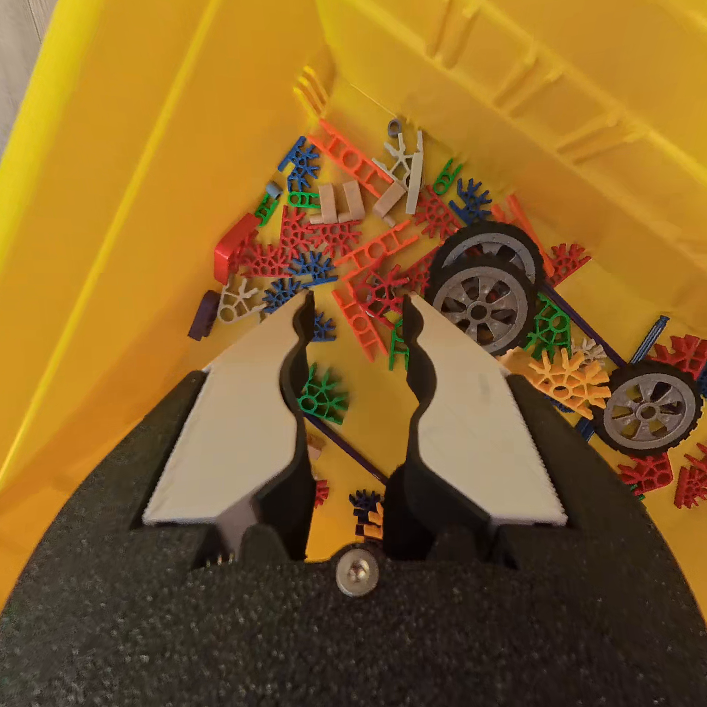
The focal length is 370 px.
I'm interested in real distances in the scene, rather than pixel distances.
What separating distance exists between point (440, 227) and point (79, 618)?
0.517 ft

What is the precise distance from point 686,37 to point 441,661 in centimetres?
10.1

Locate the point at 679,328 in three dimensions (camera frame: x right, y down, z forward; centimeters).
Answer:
(14.9, -1.2, 16.5)

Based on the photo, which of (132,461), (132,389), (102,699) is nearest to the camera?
(102,699)

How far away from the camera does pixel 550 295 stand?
0.157 meters

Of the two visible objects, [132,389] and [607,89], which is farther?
[132,389]

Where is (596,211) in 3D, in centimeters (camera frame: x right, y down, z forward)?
(8.3, -4.9, 12.2)

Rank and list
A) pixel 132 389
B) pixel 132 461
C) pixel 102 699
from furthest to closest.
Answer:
pixel 132 389 → pixel 132 461 → pixel 102 699

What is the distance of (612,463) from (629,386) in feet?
0.156

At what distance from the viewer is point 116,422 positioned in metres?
0.168

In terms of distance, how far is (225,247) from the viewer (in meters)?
0.145

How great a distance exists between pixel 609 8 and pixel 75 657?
127 mm

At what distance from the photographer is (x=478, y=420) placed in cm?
8.2

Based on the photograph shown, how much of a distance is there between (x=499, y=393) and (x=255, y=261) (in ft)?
0.394

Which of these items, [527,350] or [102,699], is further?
[527,350]

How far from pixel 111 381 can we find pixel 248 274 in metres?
0.068

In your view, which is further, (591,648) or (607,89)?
(607,89)

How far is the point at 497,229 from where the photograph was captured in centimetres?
14.1

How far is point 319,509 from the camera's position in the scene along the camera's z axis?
20.3 cm

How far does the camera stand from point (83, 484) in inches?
2.83

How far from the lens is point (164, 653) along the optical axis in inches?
1.85

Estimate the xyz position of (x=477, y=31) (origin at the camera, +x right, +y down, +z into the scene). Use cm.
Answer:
(2.9, -7.6, 8.2)

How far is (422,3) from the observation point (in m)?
0.084
